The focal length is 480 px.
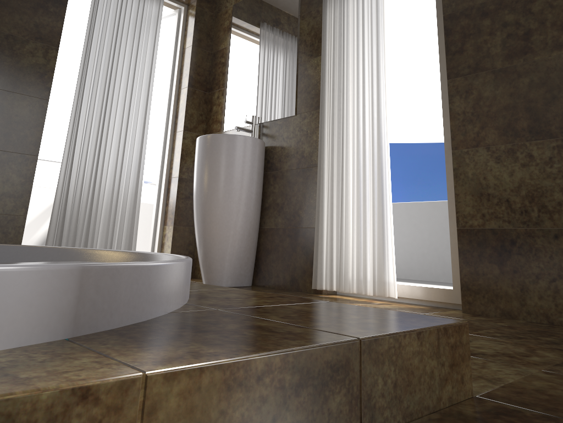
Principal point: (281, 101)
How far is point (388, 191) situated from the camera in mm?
2462

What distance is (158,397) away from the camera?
0.45 m

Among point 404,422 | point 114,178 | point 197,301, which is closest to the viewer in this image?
point 404,422

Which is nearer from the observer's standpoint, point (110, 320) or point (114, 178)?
point (110, 320)

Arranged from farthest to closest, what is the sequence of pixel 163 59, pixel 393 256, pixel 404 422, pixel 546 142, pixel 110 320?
pixel 163 59
pixel 393 256
pixel 546 142
pixel 404 422
pixel 110 320

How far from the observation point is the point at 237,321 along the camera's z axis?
30.3 inches

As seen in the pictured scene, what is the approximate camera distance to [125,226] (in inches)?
126

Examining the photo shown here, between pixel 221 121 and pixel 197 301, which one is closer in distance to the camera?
pixel 197 301

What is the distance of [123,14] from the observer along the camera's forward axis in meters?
3.45

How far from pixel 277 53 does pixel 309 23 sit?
0.33 m

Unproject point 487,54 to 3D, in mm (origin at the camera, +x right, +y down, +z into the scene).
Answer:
(976, -223, 2252)

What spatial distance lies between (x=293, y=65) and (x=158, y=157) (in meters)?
1.38

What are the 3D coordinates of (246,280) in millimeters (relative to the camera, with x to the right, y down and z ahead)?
(-218, 1097, 2922)

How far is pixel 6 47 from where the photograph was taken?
290 centimetres

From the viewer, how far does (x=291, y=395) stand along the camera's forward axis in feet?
1.85

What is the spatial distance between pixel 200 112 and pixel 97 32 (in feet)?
3.25

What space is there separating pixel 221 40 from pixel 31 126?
5.28 feet

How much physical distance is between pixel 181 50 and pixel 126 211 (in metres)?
1.41

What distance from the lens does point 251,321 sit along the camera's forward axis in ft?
2.55

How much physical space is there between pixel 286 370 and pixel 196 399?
127mm

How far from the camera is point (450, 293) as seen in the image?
2.22 m

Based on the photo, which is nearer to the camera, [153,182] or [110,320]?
[110,320]

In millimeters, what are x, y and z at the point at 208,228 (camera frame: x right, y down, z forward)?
(-440, 759, 2847)
